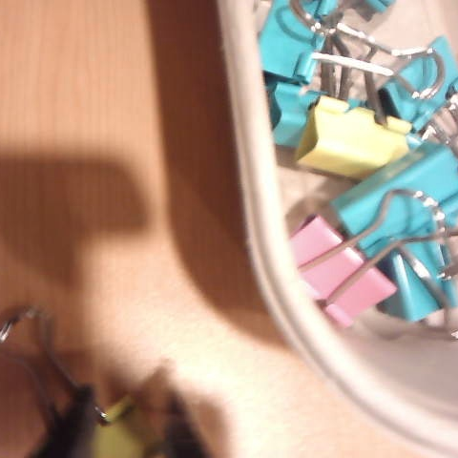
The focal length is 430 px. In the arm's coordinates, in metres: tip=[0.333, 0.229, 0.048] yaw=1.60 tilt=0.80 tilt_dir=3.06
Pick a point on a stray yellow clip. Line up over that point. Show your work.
Stray yellow clip: at (114, 437)
Where the gripper would land: (125, 388)
Error right in the picture: about -0.002 m
Error up in the picture: about -0.010 m
Picture right, in the arm's axes = (cos(yaw), sin(yaw)) = (cos(1.60), sin(1.60)) = (-0.029, 1.000)
Picture up, in the arm's axes = (-sin(yaw), cos(yaw)) = (-1.000, -0.029)
Move = error right * picture right + error up * picture up = -0.002 * (-0.029, 1.000) + (-0.010) * (-1.000, -0.029) = (0.010, -0.002) m
New position = tip + move = (0.333, 0.229) + (0.010, -0.002) = (0.343, 0.227) m
Distance to move = sqrt(0.010^2 + (-0.002)^2) = 0.010 m
Lined up before moving (within 0.02 m)? 0.010 < 0.02, so yes
